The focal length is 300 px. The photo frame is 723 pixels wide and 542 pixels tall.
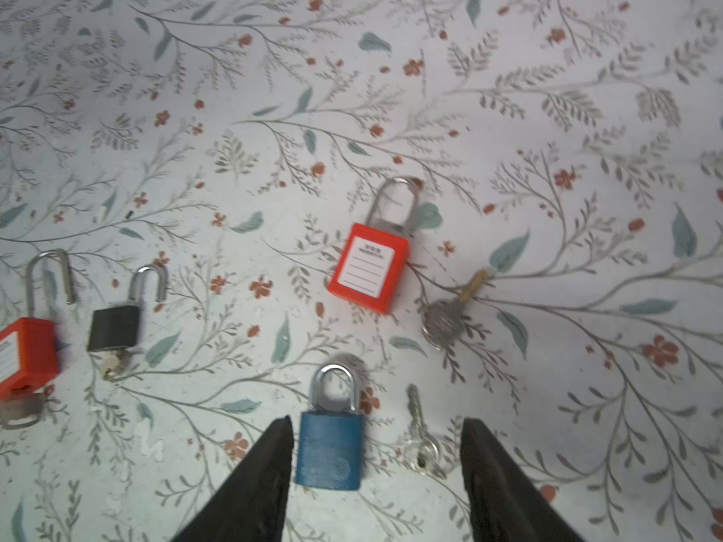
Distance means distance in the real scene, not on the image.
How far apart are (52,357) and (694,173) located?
17.99 inches

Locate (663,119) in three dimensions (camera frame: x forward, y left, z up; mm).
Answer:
(184, -196, 93)

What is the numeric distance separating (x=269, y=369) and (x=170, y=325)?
87 mm

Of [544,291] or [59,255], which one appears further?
[59,255]

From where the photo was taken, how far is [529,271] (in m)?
0.182

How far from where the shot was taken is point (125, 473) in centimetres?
21.3

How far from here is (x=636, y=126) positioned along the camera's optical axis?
187mm

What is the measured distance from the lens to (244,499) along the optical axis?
67mm

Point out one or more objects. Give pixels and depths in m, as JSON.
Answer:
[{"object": "blue padlock", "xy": [329, 453], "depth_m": 0.172}, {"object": "larger key", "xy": [447, 314], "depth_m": 0.182}, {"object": "table", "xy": [605, 140], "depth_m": 0.189}, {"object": "small silver key", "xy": [420, 446], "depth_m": 0.174}]

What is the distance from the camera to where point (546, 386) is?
16.5 centimetres

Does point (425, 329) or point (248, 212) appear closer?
point (425, 329)

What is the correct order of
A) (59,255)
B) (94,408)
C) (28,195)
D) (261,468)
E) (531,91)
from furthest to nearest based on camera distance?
(28,195)
(59,255)
(94,408)
(531,91)
(261,468)

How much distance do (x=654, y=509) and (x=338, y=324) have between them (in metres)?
0.184

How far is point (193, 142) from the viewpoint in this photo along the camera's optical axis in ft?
0.903

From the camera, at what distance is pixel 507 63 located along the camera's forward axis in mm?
221

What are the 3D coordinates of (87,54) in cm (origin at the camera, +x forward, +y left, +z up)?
(34.6, 30.1, 22.5)

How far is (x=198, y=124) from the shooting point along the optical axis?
0.279 meters

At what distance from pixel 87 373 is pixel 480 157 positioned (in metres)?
0.323
